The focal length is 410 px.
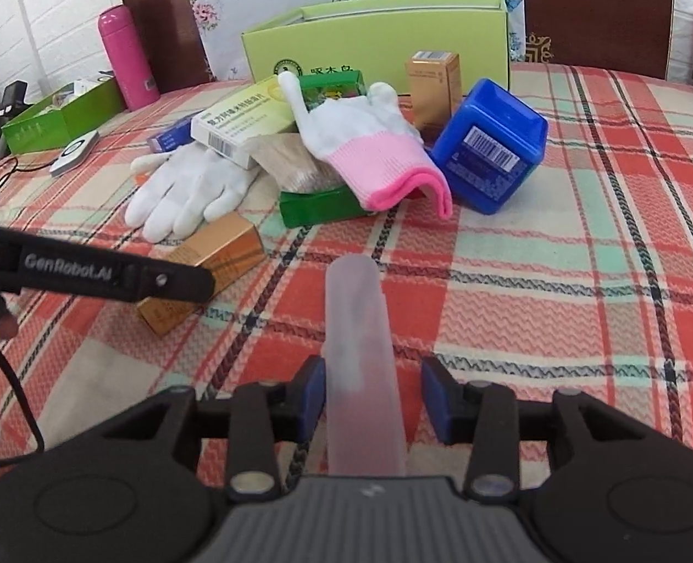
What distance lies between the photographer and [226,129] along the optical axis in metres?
0.299

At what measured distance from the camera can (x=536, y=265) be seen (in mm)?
198

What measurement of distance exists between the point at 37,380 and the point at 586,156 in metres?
0.414

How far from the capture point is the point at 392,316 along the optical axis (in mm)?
192

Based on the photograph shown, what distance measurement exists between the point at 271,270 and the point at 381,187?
0.080m

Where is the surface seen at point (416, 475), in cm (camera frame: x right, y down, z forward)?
(2.3, 6.6, 12.7)

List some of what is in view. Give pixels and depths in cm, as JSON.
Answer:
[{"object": "gold carton", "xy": [229, 247], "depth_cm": 21.5}, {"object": "frosted translucent case", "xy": [362, 361], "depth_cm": 14.0}]

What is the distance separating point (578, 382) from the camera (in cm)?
14.6

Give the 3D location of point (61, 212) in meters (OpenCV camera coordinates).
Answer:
(-0.306, -0.070, 0.355)

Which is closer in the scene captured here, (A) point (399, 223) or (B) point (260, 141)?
(A) point (399, 223)

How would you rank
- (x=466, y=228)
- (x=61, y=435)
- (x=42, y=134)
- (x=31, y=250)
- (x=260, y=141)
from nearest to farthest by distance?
(x=31, y=250) → (x=61, y=435) → (x=466, y=228) → (x=260, y=141) → (x=42, y=134)

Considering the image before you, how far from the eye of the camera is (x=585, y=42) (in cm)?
38.6

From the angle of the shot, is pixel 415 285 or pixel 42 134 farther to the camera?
pixel 42 134

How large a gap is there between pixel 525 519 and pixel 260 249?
0.672 feet

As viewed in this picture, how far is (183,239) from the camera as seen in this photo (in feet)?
0.892

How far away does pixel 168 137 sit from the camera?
0.325m

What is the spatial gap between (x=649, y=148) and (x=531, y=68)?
7.78 inches

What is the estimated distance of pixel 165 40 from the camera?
55.9cm
